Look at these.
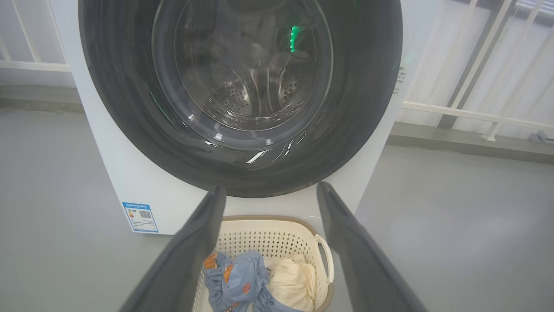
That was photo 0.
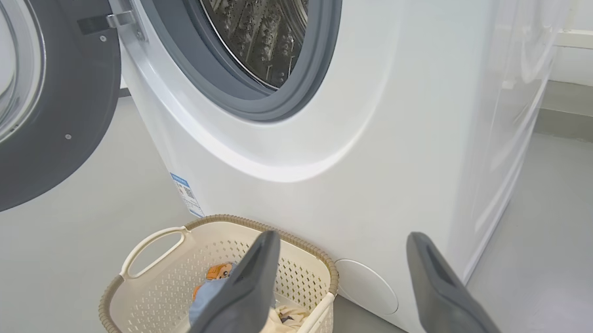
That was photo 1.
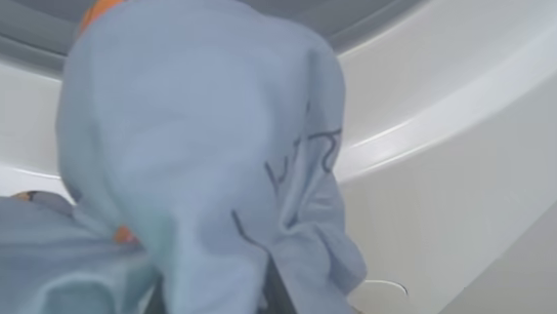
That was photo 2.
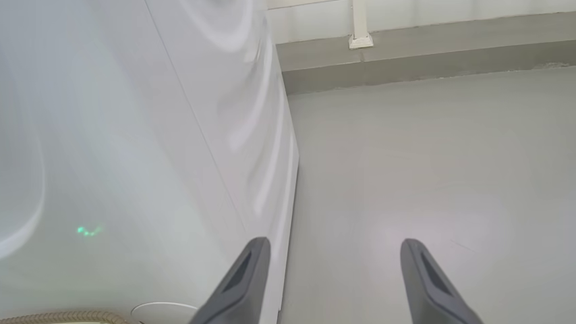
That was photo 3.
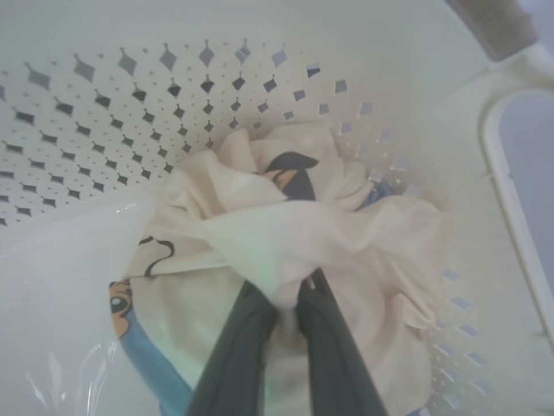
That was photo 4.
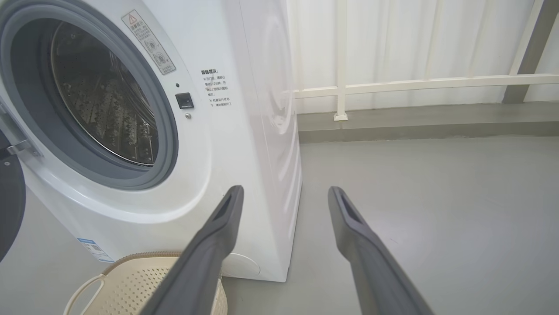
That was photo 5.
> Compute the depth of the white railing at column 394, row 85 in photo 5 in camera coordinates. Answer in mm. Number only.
1039
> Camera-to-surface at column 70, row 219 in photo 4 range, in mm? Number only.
160
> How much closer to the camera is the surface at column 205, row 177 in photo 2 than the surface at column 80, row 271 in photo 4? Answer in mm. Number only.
82
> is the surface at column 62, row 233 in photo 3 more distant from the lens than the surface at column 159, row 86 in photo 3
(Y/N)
Y.
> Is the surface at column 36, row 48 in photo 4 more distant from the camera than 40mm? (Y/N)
Y.
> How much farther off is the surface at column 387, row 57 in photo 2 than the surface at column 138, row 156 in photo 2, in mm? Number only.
182
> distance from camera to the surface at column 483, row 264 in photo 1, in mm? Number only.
524
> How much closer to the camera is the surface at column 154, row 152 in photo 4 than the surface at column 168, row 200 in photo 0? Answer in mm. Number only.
361
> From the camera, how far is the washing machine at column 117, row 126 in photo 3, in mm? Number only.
235
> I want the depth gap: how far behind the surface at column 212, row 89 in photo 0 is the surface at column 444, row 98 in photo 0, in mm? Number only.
919
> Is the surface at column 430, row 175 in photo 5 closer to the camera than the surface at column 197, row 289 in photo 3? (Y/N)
N.
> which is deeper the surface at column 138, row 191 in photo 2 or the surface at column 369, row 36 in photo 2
surface at column 369, row 36 in photo 2
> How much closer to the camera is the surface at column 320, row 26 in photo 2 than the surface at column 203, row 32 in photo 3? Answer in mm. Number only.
78
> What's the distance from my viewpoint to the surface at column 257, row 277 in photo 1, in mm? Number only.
83
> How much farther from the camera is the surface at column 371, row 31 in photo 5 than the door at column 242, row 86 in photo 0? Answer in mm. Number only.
569
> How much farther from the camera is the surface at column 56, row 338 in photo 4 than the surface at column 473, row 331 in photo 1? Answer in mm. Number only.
98
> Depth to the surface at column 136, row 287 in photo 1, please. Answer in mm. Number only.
474
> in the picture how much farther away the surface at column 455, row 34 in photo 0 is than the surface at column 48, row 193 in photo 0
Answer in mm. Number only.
464
